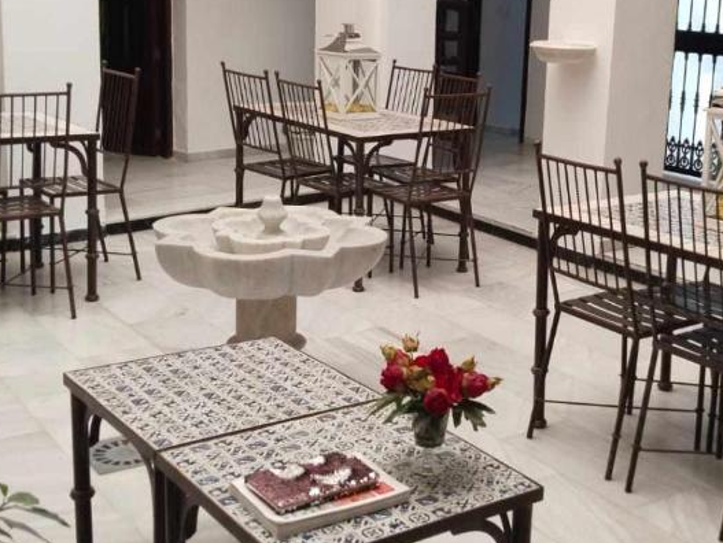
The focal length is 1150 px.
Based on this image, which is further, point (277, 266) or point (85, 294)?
point (85, 294)

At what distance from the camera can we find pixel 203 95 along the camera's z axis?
843cm

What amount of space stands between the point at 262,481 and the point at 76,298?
3.28m

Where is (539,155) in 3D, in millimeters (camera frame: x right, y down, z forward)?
(559, -363, 3554)

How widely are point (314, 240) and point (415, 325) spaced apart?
1.32m

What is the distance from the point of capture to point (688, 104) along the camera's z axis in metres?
8.44

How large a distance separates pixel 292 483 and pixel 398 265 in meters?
3.71

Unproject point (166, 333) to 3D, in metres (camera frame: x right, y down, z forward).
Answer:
(-0.80, 0.25, 4.88)

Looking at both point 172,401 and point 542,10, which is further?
point 542,10

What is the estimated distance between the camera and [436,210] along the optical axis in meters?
6.28

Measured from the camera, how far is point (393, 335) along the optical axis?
487cm

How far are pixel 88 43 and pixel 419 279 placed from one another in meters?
2.10

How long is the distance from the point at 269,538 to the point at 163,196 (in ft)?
17.2

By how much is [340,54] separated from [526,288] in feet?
5.05

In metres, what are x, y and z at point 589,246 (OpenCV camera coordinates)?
(1.10, -0.12, 5.46)

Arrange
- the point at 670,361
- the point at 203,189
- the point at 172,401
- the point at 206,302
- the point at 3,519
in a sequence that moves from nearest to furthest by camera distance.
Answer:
the point at 3,519
the point at 172,401
the point at 670,361
the point at 206,302
the point at 203,189

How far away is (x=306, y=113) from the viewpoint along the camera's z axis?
6.05 m

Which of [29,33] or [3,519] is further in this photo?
[29,33]

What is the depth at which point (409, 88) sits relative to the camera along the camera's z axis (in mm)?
6999

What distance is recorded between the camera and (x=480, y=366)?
14.8ft

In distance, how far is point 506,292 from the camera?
18.1 ft

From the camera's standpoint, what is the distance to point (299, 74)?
29.1ft

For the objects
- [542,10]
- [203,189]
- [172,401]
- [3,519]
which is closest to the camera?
[3,519]
